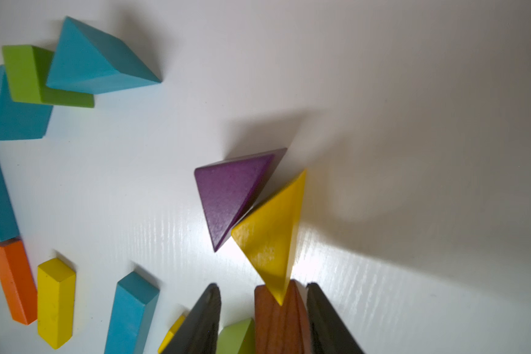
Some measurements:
Estimate how far the yellow wedge at (x=271, y=235) sits to the left or right of the gripper tips.
Right by 0.5 centimetres
vertical offset, wrist-cam image, gripper line to the yellow wedge at (x=271, y=235)
Up by 2.5 centimetres
How far is it from the fingertips to the purple wedge at (x=231, y=193)?
4.7 centimetres
How far does the TCP still need to travel forward to reach the level of the yellow wedge at (x=271, y=235)?
1.1 centimetres
